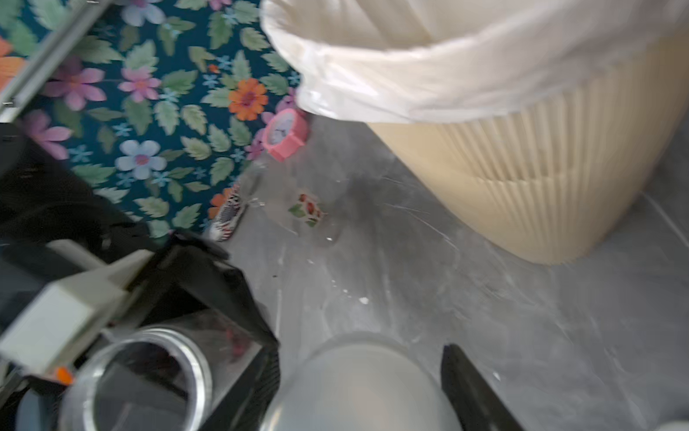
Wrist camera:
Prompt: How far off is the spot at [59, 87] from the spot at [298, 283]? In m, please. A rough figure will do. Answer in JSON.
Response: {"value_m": 0.55}

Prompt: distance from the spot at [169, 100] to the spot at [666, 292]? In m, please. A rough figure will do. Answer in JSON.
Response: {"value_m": 0.84}

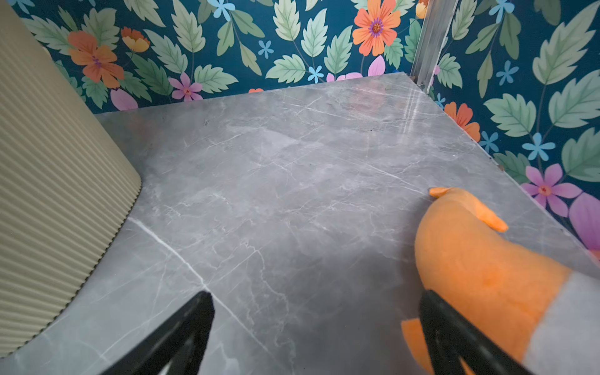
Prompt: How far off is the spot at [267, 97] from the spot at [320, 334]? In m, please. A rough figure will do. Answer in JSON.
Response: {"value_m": 0.36}

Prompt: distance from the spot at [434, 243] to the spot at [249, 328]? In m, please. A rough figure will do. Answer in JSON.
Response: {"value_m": 0.15}

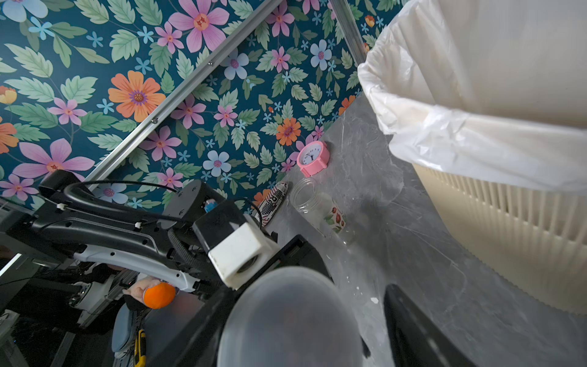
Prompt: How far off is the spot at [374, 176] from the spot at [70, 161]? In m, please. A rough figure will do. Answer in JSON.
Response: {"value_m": 0.76}

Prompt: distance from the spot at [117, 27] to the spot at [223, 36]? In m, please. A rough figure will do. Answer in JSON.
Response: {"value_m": 0.23}

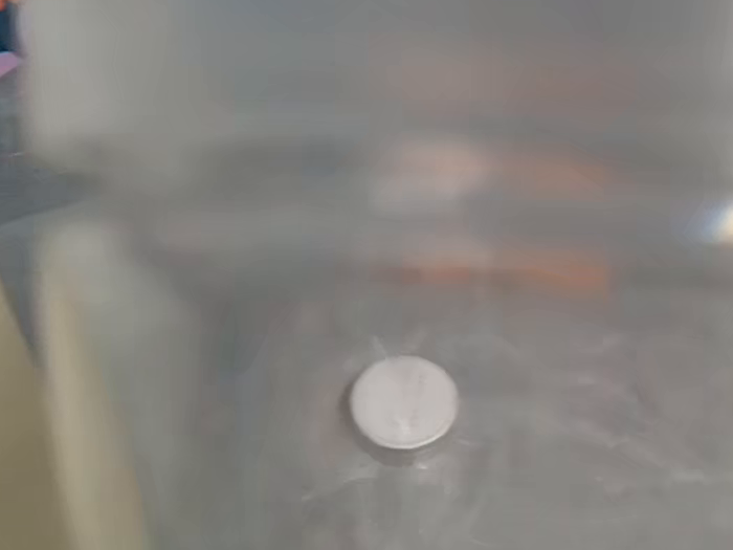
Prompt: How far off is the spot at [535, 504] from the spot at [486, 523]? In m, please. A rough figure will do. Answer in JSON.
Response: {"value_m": 0.03}

